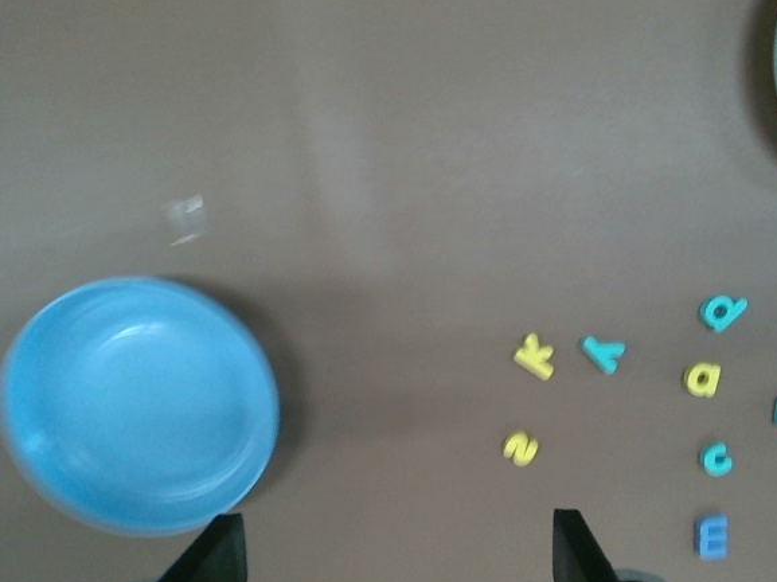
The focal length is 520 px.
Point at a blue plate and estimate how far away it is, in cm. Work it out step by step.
Location: (141, 393)
Opposite edges: (141, 278), (141, 534)
Span in pixels = 534 - 278 = 256 px
True span ≈ 20.0 cm
Depth = focal length * true span / span in pixels = 520 * 20.0 / 256 = 40.6 cm
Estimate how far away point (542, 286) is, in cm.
40.2
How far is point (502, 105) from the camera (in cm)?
37.6
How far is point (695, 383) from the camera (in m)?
0.415
